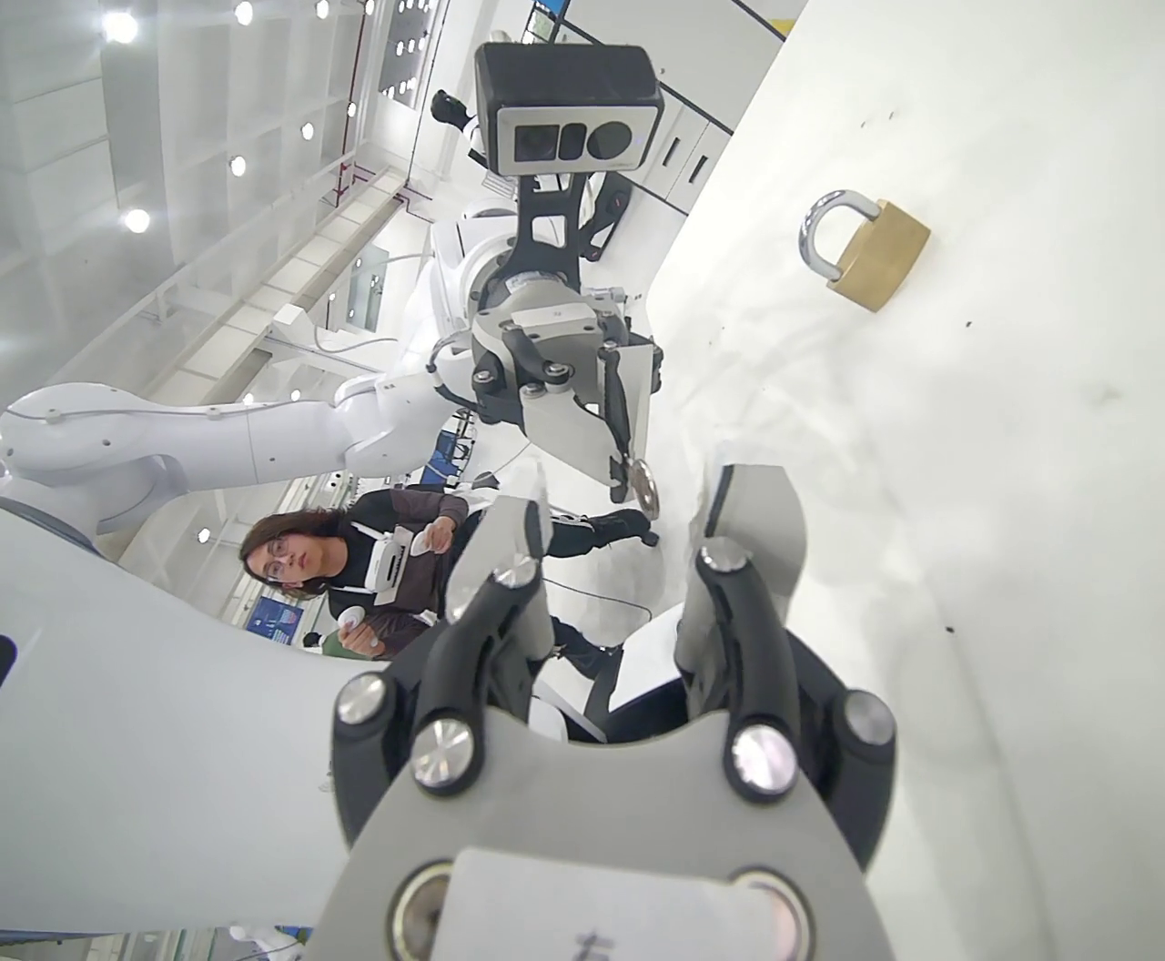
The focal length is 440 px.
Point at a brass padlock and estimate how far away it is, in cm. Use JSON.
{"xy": [884, 248], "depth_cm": 20.4}
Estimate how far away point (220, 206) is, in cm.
355.9
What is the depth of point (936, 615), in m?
0.159
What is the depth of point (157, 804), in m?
0.249
